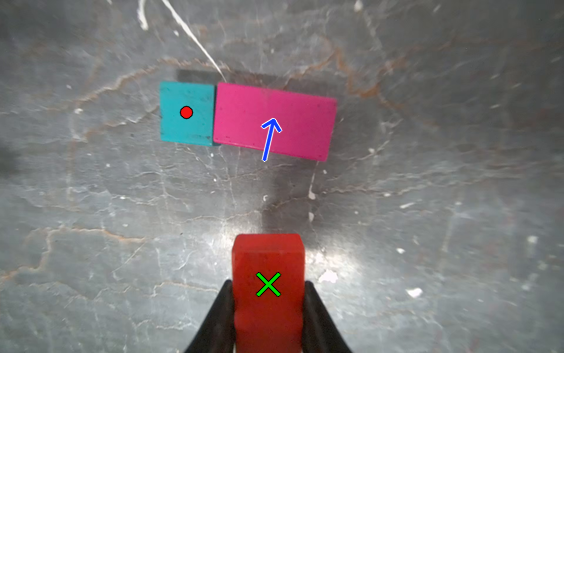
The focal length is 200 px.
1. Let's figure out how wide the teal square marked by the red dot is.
~3 cm.
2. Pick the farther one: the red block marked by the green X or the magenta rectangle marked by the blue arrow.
The magenta rectangle.
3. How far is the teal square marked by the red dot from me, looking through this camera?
~11 cm.
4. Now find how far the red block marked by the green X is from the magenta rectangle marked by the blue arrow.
~7 cm.
